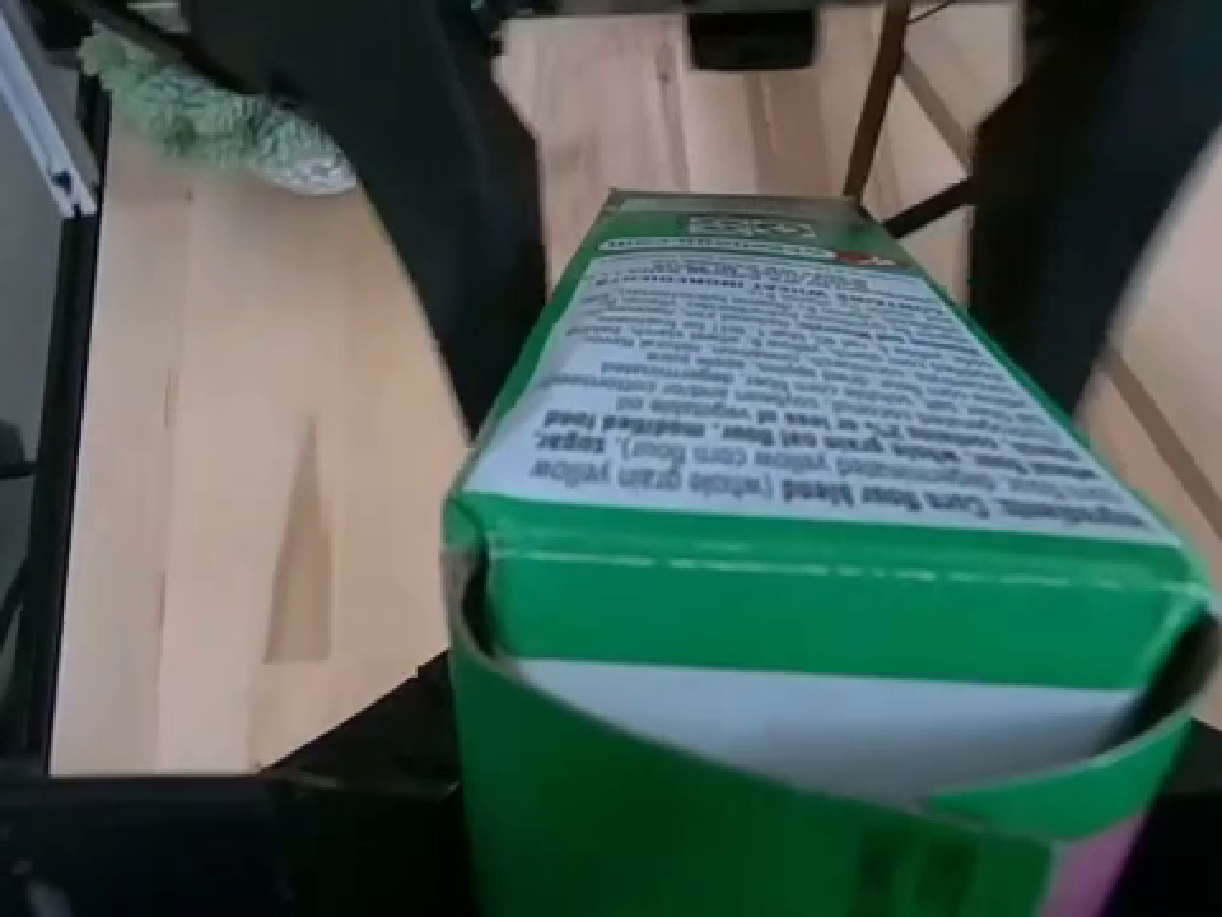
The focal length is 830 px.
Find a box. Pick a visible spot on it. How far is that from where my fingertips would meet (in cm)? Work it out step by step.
Where the fingertips would meet: pixel (737, 602), depth ≈ 10.9 cm
Box: pixel (836, 638), depth ≈ 4.3 cm
Ahead = object depth - fingertip depth = 4.3 - 10.9 = -6.6 cm
Right of the fingertips ≈ -0.1 cm
Down from the fingertips ≈ -0.9 cm
Distance = √(ahead² + right² + down²) = √((-6.6)² + (-0.1)² + (-0.9)²) = 6.7 cm
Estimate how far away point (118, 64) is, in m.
0.327
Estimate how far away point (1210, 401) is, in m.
0.213
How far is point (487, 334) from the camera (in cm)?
10.5
